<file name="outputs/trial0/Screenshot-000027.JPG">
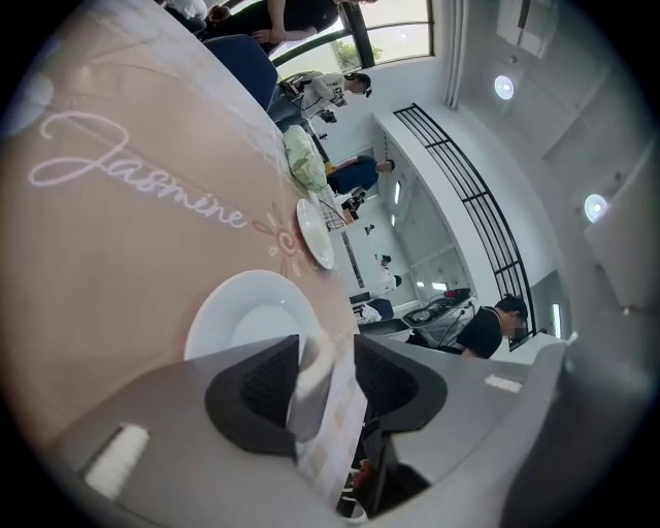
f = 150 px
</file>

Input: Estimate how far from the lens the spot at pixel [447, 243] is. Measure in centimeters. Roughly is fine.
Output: 277 cm
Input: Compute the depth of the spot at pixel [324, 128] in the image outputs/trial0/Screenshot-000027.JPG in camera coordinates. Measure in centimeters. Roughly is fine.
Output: 306 cm
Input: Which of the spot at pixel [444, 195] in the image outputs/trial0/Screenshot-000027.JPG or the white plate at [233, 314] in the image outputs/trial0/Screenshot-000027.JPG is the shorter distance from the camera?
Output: The white plate at [233, 314] in the image outputs/trial0/Screenshot-000027.JPG
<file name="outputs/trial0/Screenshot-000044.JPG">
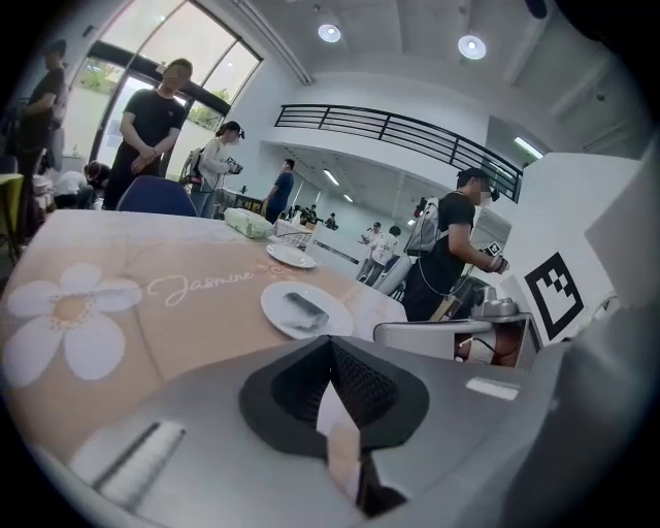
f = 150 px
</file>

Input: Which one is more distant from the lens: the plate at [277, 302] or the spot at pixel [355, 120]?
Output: The spot at pixel [355, 120]
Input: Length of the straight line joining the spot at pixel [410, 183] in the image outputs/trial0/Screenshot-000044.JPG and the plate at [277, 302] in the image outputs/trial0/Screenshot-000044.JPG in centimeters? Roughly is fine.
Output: 374 cm
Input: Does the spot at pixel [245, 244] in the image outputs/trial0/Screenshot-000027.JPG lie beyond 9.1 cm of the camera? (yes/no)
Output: Yes
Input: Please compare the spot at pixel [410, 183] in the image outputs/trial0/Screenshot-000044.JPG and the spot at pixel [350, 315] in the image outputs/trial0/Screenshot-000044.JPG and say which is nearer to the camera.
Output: The spot at pixel [350, 315] in the image outputs/trial0/Screenshot-000044.JPG
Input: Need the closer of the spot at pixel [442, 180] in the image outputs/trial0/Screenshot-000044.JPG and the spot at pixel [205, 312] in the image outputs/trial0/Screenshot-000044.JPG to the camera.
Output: The spot at pixel [205, 312] in the image outputs/trial0/Screenshot-000044.JPG
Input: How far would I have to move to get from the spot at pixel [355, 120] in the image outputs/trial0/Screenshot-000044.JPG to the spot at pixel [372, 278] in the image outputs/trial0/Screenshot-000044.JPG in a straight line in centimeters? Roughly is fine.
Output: 345 cm
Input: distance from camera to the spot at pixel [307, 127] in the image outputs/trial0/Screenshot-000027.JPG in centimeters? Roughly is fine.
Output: 234 cm
